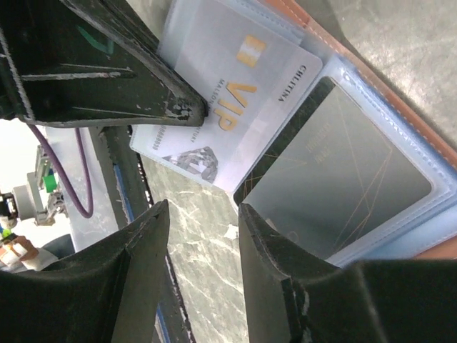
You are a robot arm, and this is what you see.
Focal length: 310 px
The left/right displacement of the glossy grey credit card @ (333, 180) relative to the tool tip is 5.2 cm right.
